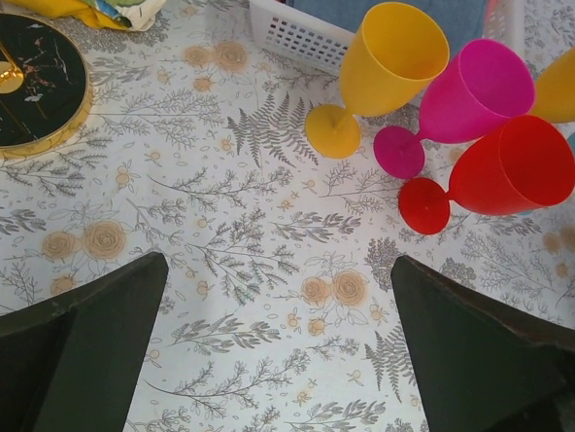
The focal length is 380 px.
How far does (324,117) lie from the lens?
47.5cm

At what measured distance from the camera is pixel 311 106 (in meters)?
0.478

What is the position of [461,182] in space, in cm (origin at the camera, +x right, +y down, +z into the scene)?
(16.3, -3.1, 35.3)

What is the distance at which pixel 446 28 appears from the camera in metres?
0.469

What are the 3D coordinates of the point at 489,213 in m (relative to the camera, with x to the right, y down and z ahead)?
(0.191, -0.002, 0.358)

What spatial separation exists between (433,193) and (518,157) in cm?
12.5

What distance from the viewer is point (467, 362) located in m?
0.091

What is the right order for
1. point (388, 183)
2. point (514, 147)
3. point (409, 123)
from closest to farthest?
point (514, 147)
point (388, 183)
point (409, 123)

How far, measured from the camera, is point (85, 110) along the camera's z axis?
0.395 metres

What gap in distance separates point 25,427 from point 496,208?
364 mm

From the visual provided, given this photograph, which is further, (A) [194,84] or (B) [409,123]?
(B) [409,123]

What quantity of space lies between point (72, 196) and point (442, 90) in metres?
0.372

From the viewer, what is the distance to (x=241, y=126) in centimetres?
44.2

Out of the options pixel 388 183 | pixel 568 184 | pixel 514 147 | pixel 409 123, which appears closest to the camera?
pixel 568 184

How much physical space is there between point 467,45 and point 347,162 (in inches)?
7.07

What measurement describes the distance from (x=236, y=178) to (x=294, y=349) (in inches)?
7.63

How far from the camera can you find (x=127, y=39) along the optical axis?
43.3 centimetres

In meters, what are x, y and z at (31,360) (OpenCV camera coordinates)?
(-0.049, 0.028, 0.071)

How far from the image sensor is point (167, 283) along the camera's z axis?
1.224ft

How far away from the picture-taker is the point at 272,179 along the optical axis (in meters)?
0.435

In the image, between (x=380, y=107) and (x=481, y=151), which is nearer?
(x=481, y=151)

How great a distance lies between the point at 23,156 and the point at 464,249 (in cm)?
51.1
